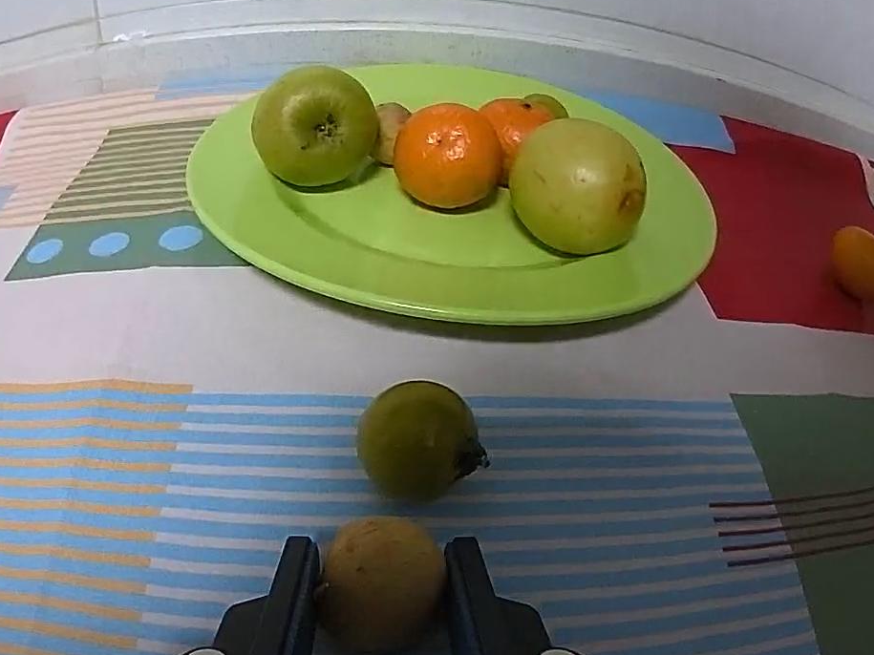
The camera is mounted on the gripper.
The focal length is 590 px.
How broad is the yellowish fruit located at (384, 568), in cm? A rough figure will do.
2 cm

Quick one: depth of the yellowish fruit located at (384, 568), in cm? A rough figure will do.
10 cm

